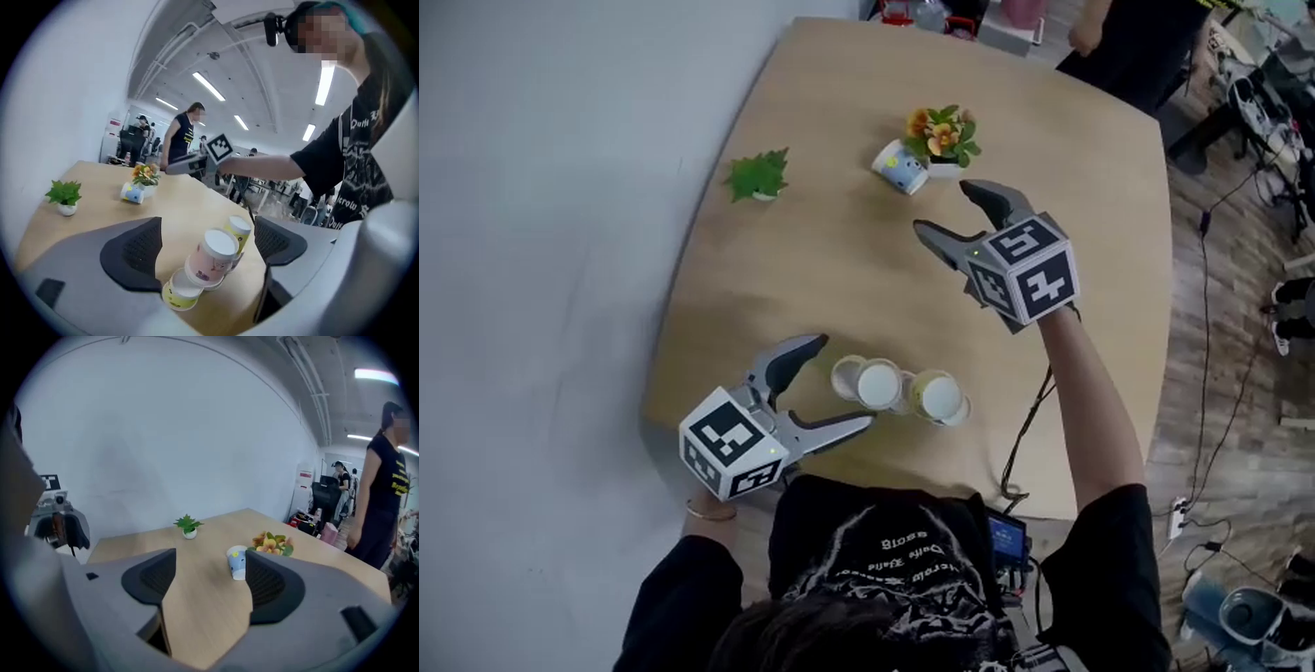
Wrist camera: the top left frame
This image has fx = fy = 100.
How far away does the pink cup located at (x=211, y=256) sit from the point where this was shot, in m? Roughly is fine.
About 0.10 m.

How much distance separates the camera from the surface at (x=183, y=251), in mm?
About 230 mm.

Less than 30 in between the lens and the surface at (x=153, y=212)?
Yep.

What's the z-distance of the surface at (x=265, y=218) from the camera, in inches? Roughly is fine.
About 3 in.

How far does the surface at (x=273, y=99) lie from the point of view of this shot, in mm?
About 2529 mm.

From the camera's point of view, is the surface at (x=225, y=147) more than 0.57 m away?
Nope.

